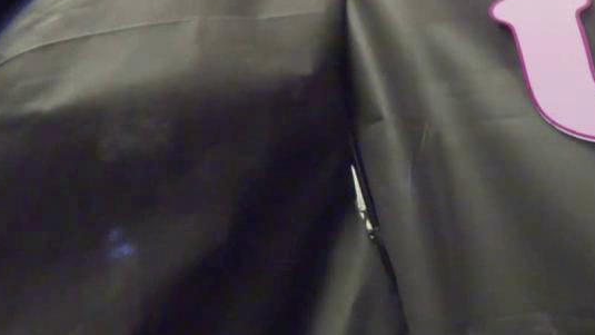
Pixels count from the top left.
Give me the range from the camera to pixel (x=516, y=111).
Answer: Approx. 33.8 centimeters
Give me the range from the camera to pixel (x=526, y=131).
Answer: Approx. 33.0 centimeters
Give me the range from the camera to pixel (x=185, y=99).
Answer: Approx. 37.5 centimeters
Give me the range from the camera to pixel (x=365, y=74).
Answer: Approx. 45.6 centimeters
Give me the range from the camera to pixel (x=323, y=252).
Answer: Approx. 43.4 centimeters
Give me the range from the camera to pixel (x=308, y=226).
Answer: Approx. 43.2 centimeters
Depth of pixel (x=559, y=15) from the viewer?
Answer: Approx. 28.5 centimeters
